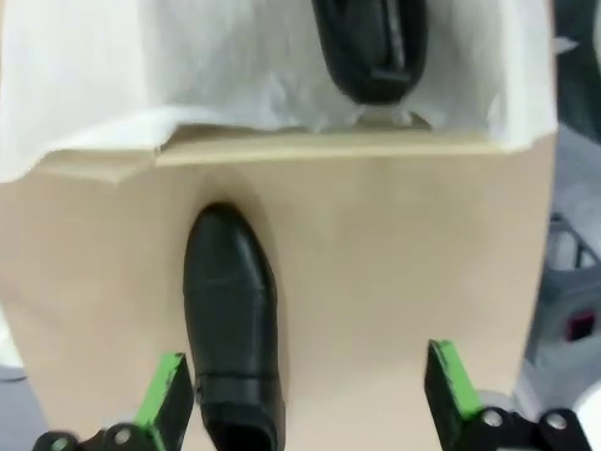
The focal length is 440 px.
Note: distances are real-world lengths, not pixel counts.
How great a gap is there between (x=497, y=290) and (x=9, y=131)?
1.385ft

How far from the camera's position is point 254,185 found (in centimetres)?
36.8

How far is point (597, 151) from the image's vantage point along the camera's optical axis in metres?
1.157

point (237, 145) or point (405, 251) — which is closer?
point (237, 145)

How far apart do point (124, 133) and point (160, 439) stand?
0.545ft

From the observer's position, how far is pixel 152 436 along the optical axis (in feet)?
0.294

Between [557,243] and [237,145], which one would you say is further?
[557,243]

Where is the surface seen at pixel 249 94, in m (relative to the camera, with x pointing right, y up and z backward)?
(-0.028, 0.074, -0.241)

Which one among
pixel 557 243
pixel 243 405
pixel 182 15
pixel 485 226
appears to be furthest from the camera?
pixel 557 243

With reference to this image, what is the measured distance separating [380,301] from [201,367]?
0.175 meters

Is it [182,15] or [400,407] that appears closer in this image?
[182,15]

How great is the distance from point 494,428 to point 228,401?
0.222 metres

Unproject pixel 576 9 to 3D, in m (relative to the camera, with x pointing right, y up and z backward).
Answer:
(0.360, 0.271, -0.443)

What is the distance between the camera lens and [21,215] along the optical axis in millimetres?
386

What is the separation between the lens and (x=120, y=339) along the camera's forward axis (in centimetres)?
42.7

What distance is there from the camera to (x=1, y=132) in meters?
0.270

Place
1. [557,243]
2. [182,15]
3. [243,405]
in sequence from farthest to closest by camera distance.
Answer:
[557,243] → [243,405] → [182,15]

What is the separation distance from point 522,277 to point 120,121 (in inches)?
13.66

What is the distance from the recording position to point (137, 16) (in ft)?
0.654

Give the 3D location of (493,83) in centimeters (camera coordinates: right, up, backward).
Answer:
(10.0, 7.2, -20.7)

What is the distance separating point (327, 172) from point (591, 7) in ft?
1.303

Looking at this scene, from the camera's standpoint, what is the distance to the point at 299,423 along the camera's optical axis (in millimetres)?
460

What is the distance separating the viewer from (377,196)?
35.9 centimetres
